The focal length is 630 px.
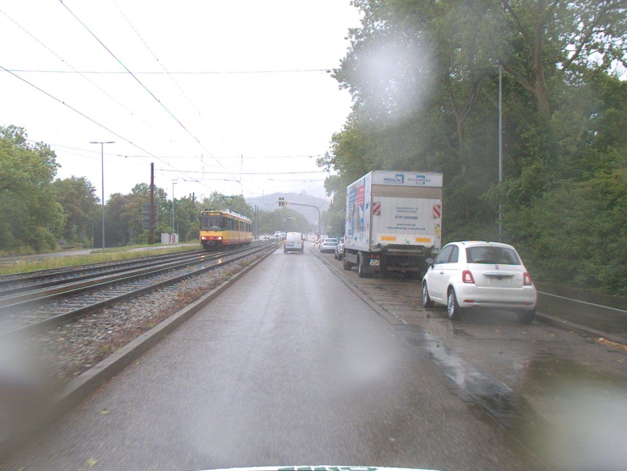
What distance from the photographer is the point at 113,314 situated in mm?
11573

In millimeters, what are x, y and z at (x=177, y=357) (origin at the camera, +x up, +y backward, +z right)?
(-1445, -7842, -1698)

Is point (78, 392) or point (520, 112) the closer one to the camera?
point (78, 392)

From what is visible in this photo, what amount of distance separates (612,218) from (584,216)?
142cm

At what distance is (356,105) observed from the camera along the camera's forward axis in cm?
4898

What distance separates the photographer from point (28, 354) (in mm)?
7656

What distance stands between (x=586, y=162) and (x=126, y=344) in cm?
1903

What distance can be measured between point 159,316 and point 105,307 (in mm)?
1570

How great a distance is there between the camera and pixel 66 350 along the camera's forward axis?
7790mm

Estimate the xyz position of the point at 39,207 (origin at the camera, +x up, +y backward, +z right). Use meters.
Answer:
(2.70, -64.33, -28.21)

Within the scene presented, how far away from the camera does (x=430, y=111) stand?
120 feet

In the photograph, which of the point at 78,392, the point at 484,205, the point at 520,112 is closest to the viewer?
the point at 78,392

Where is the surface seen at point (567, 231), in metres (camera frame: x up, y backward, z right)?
(0.12, -19.63, 7.77)

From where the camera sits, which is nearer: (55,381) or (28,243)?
(55,381)

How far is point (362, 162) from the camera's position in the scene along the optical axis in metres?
68.7

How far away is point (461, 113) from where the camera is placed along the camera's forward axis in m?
33.8

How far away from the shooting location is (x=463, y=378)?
12.2 metres

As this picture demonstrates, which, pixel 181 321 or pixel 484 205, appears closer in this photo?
pixel 181 321

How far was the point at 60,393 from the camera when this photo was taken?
5.46 m

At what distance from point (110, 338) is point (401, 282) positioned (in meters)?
15.5

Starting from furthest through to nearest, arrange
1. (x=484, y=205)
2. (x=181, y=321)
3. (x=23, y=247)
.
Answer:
(x=23, y=247)
(x=484, y=205)
(x=181, y=321)

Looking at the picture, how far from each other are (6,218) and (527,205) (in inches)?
2231

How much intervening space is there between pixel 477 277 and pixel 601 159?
12.3 meters
